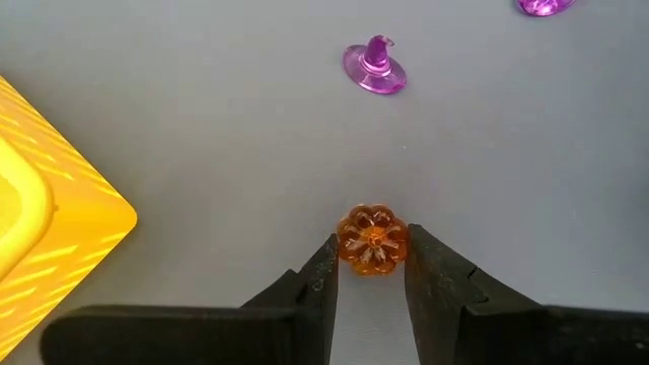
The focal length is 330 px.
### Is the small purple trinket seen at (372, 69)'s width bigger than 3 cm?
no

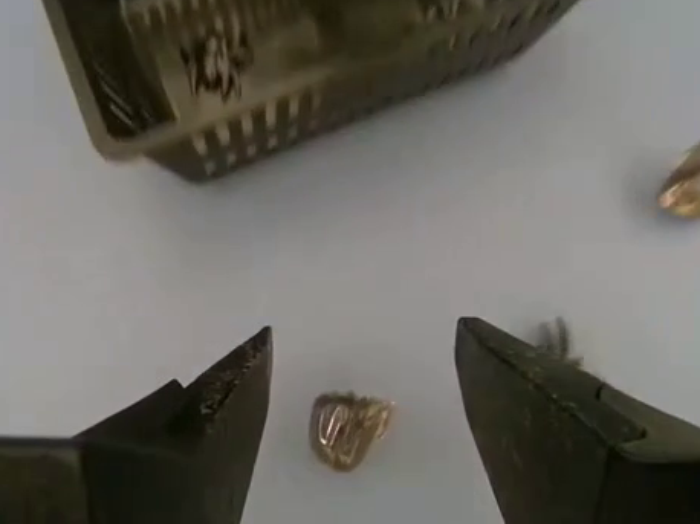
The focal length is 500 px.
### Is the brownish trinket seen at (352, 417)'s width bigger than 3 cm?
no

